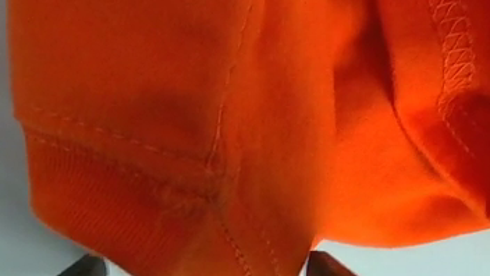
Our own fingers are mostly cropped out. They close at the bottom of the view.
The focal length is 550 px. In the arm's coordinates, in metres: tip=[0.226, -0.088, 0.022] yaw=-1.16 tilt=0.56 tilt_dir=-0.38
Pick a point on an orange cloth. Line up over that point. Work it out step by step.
Orange cloth: at (276, 56)
Spot straight below the gripper: (177, 236)
Error right in the picture ~ 0.012 m
Error up in the picture ~ 0.058 m
Picture right, in the arm's axes = (cos(yaw), sin(yaw)) = (cos(-1.16), sin(-1.16)) = (0.399, -0.917)
Picture up, in the arm's axes = (-sin(yaw), cos(yaw)) = (0.917, 0.399)
Move = error right * picture right + error up * picture up = 0.012 * (0.399, -0.917) + 0.058 * (0.917, 0.399) = (0.058, 0.012) m
Target = tip + move = (0.226, -0.088) + (0.058, 0.012) = (0.284, -0.076) m
Length of the move = sqrt(0.058**2 + 0.012**2) = 0.059 m
Lined up before the move (within 0.02 m)? 0.059 >= 0.02, so no
